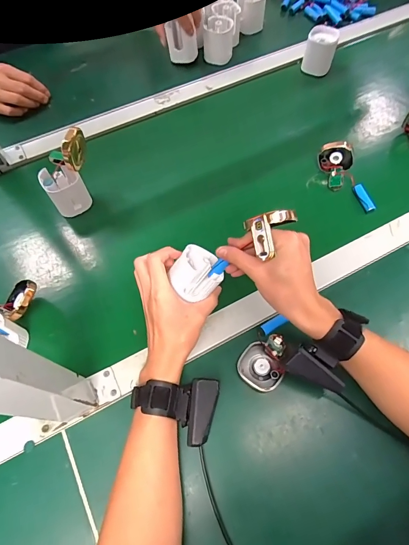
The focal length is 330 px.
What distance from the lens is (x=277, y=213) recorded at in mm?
348

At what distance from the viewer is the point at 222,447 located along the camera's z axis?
384 millimetres

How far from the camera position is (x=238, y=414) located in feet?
1.307

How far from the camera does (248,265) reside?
0.367m

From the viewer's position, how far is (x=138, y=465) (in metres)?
0.329

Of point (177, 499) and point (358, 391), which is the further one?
point (358, 391)

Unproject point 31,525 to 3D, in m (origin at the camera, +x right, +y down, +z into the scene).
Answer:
(-0.184, 0.269, 0.356)

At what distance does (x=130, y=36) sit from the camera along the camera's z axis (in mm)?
759

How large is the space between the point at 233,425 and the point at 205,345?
98 millimetres

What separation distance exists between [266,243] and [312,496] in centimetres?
28.0

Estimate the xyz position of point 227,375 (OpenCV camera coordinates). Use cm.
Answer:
(2.8, 12.8, 41.3)

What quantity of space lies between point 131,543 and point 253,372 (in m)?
0.208

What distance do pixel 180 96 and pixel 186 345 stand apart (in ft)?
1.684

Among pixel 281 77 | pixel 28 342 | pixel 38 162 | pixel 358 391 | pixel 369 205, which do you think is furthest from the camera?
pixel 281 77

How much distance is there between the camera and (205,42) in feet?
2.229

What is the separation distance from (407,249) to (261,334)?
0.871 feet

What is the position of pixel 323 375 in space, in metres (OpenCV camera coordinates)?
(0.130, 0.113, 0.367)

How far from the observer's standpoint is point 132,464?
0.333 meters

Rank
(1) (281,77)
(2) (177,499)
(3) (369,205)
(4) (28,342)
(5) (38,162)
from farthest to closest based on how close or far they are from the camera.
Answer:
(1) (281,77)
(5) (38,162)
(3) (369,205)
(4) (28,342)
(2) (177,499)

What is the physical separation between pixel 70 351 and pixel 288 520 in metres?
0.321

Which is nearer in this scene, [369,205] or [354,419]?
[354,419]

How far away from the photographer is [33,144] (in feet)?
1.978

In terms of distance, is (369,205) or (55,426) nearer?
(55,426)
